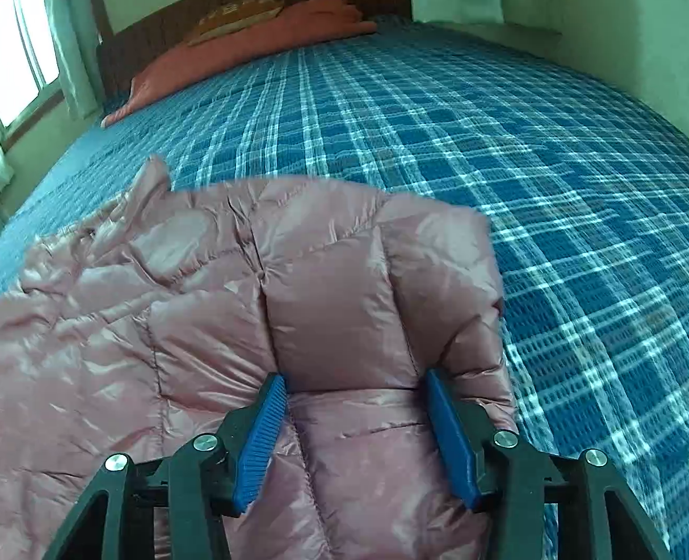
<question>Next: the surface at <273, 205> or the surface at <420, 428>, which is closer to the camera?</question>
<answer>The surface at <420, 428>, I think.</answer>
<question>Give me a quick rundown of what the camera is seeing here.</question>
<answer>A shiny pinkish quilted garment, probably a puffer jacket, lies on a bed with a blue plaid cover, and two gripper fingers with blue pads reach in over it. At the far end of the bed there's an orange-pink cloth or pillow with a yellow-brown patterned item on top. A bright window with a pale curtain is at the upper left.</answer>
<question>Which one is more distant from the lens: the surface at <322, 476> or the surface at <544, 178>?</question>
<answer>The surface at <544, 178>, it's more distant.</answer>
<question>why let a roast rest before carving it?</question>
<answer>Resting helps the meat hold on to its juices, so less runs out when you slice it.</answer>
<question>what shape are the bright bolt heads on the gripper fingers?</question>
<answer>round</answer>
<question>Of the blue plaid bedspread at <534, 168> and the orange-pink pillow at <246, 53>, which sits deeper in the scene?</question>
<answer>The orange-pink pillow is the more distant one.</answer>
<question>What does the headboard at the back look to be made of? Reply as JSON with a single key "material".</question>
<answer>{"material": "wood"}</answer>
